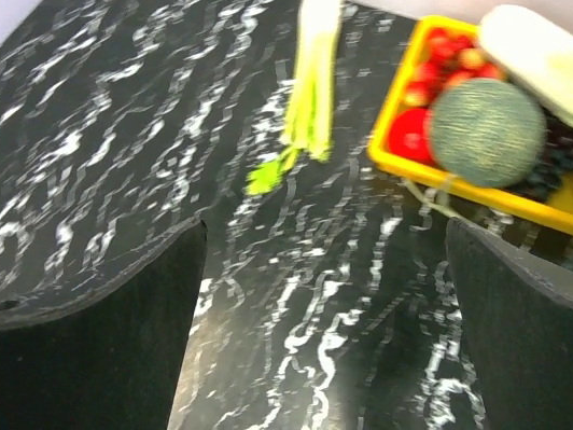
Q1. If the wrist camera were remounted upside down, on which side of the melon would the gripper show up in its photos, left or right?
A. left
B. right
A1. B. right

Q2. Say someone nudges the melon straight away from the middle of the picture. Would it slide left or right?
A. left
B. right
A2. B. right

